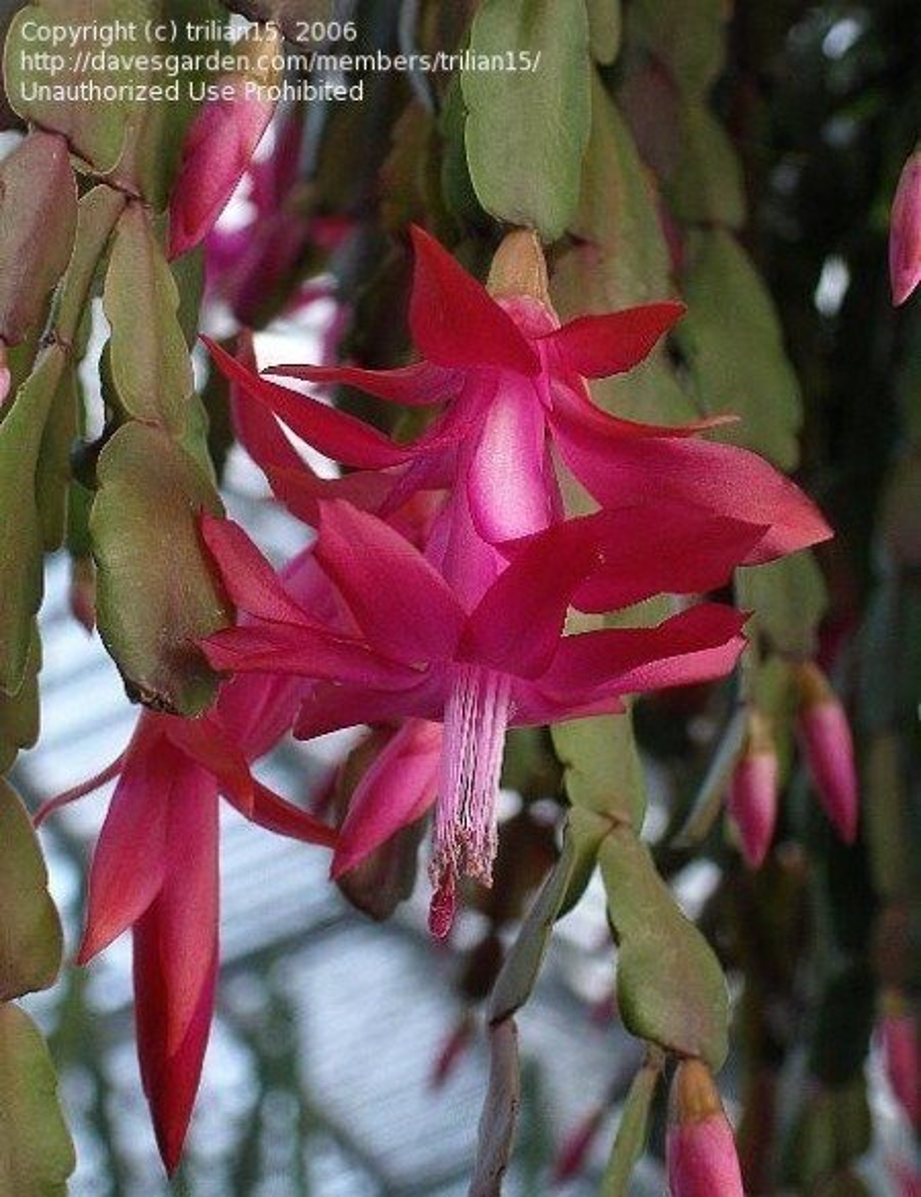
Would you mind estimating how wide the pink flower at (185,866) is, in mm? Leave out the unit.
39
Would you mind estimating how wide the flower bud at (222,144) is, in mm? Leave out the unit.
9
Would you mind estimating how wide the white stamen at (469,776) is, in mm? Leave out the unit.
7
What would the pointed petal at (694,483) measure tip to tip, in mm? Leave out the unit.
35
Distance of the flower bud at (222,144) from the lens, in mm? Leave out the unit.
408
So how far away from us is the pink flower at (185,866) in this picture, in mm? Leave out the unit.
413
